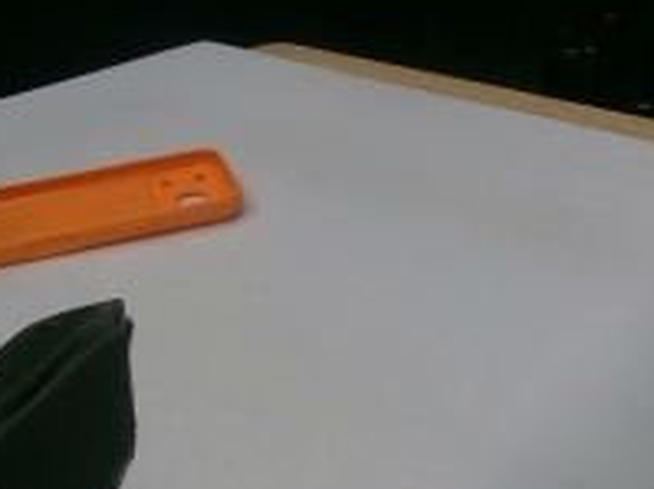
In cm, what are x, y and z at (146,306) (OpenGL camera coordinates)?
(-8.1, -2.8, -32.3)

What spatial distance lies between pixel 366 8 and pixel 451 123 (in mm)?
1207

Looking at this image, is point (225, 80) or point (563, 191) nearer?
point (563, 191)

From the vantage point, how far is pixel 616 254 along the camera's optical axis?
1.117ft

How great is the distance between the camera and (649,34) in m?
1.627

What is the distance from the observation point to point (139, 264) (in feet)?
1.168

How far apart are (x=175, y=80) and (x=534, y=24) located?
3.679 feet

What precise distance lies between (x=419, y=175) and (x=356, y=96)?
6.09 inches

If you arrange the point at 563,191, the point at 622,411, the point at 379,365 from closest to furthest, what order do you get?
the point at 622,411, the point at 379,365, the point at 563,191

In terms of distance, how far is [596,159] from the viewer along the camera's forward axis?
439mm

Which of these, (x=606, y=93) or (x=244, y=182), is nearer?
(x=244, y=182)

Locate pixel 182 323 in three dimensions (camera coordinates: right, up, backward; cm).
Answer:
(-6.2, -3.4, -31.0)

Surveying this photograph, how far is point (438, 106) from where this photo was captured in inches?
21.06

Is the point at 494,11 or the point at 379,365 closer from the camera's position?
the point at 379,365

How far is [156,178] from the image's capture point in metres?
0.432

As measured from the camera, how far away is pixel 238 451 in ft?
0.795

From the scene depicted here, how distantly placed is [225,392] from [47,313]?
0.339ft

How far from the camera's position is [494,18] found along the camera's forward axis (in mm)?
1554

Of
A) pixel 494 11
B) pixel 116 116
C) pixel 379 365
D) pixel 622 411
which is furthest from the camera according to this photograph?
pixel 494 11

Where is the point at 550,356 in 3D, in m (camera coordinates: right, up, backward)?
(0.088, -0.044, -0.276)

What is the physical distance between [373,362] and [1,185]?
287 millimetres

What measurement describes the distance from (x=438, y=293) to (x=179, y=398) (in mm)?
123

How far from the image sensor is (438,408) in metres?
0.254
